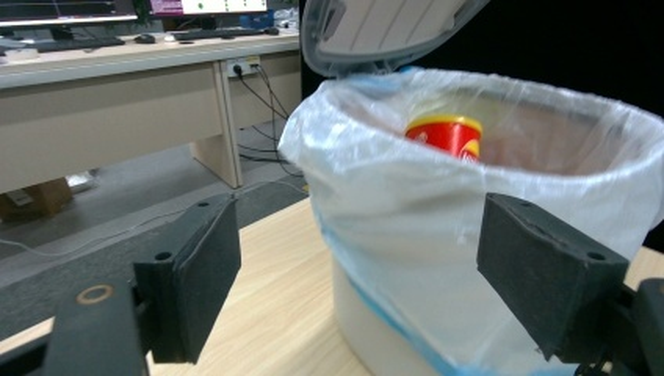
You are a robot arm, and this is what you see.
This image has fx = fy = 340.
How far does the bagged bin located at x=470, y=212 sit from the spot at x=188, y=296?
5.4 inches
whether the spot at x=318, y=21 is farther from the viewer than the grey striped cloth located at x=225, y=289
not in this picture
